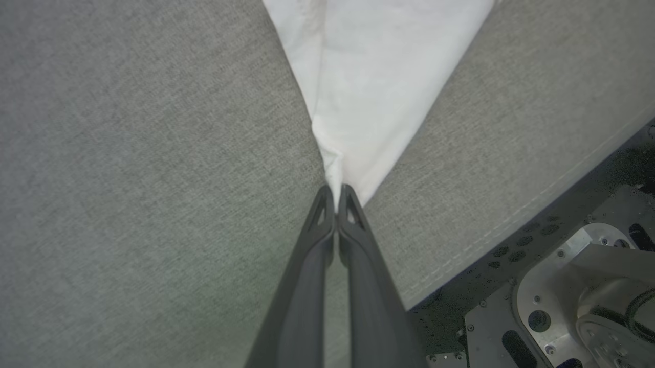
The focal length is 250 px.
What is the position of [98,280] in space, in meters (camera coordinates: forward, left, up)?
(0.107, 0.102, -0.047)

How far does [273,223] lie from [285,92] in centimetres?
5.8

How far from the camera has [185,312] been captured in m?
0.110

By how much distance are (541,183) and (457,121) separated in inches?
2.11

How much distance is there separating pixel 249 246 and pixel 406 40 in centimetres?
11.5

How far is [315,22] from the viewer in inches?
4.18

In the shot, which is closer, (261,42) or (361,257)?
(361,257)

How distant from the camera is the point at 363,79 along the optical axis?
109mm

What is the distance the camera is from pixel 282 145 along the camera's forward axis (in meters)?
0.111

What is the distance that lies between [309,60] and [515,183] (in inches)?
4.43

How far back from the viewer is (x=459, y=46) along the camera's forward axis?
112 millimetres

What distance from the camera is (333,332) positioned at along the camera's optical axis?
117 mm

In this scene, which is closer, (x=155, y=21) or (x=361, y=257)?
(x=361, y=257)

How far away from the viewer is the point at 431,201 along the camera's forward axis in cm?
11.6

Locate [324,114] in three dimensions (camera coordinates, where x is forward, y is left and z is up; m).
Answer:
(0.110, 0.001, 0.027)

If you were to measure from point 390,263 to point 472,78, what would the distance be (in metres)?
0.094

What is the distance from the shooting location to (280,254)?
0.112 m

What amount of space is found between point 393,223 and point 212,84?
0.103 metres

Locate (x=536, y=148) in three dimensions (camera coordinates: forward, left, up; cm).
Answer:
(11.8, -10.2, 1.3)

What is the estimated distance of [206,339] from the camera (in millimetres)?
111
